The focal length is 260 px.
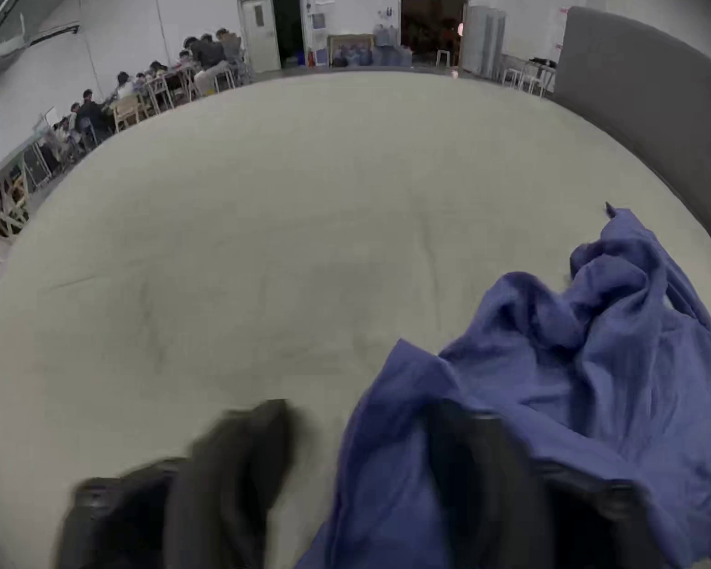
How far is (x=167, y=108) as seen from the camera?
10.864ft

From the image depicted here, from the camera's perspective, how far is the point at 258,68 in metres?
4.484

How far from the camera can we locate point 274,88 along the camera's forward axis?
22.65 inches

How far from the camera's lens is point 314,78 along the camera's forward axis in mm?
632

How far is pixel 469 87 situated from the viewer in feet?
1.891

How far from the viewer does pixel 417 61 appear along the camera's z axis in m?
4.922

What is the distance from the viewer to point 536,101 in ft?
1.988

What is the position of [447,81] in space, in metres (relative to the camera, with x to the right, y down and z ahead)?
(0.292, -0.646, 0.627)

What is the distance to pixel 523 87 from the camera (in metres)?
3.461

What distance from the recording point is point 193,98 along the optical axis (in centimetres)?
307.5
